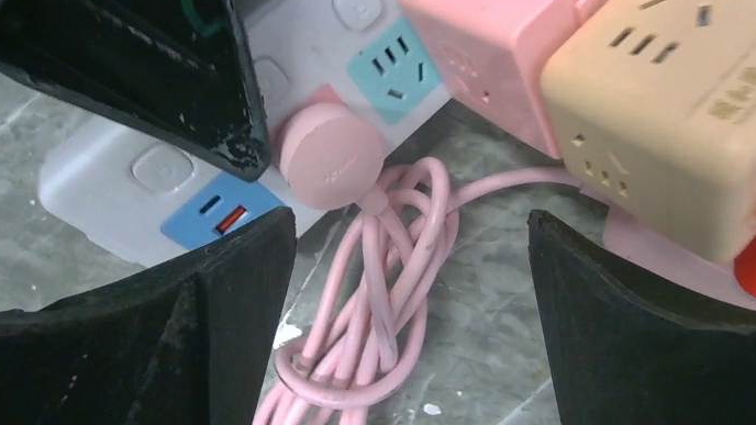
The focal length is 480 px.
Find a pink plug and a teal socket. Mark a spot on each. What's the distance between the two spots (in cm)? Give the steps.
Pink plug: pixel (329, 156), depth ≈ 16.2 cm
Teal socket: pixel (393, 67), depth ≈ 17.5 cm
Difference in the image plane ≈ 3.9 cm
Depth difference = 17.5 - 16.2 = 1.3 cm
Straight-line distance = √(difference in the image plane² + depth difference²) = √(3.9² + 1.3²) = 4.1 cm
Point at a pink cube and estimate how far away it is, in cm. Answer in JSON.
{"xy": [526, 2], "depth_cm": 13.0}
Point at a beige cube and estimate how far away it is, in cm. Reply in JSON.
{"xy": [713, 85], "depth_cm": 10.6}
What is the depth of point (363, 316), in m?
0.21
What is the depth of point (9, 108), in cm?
25.6
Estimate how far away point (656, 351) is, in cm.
6.5
